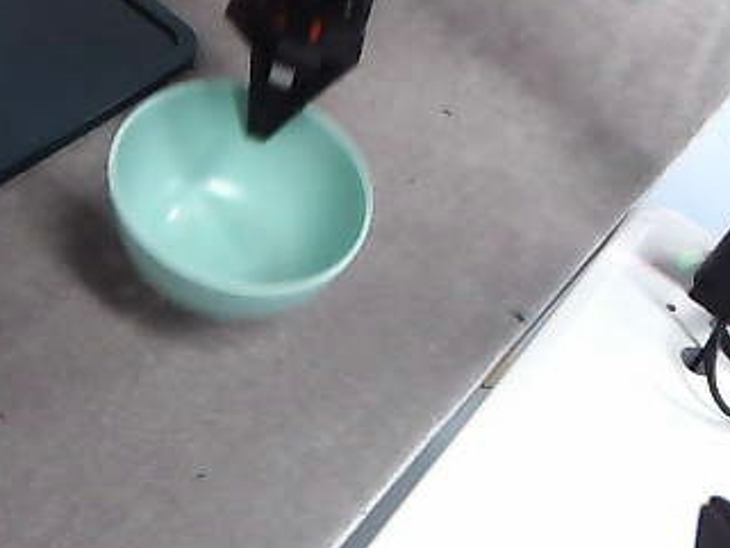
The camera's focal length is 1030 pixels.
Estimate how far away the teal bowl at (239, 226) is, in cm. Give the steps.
Real size ~ 12.6 cm
Edges: (109, 160), (358, 247)
Size in the image = sqrt((358 - 109)**2 + (247 - 160)**2) = 264 px
Depth = focal length * real size / size in the image = 1030 * 12.6 / 264 = 49.2 cm
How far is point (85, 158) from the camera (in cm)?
56.7
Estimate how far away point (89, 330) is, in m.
0.502
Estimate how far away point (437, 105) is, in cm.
67.4
